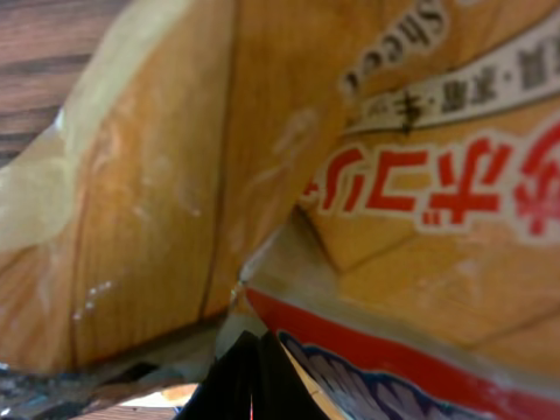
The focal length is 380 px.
what is the distance from camera to the spot at [85, 280] minus the distance to the spot at [537, 69]
[mm] Roughly is fine.
~22 mm
Give me the difference in range between the spot at [203, 357] and the spot at [90, 133], the first being farther. [mm] Roughly is fine.
~24 mm
Guess how far the spot at [291, 161] is from the lens. [mm] Roughly is fine.
~67 mm
So how far away from us is the spot at [97, 309] in this picture? [mm] Roughly is fine.
~75 mm
How far into the scene is the spot at [214, 243], counting from the camera? [mm] Roughly is fine.
~73 mm
how far between the spot at [537, 69] and the spot at [97, 309]
[mm] Roughly is fine.
~83 mm
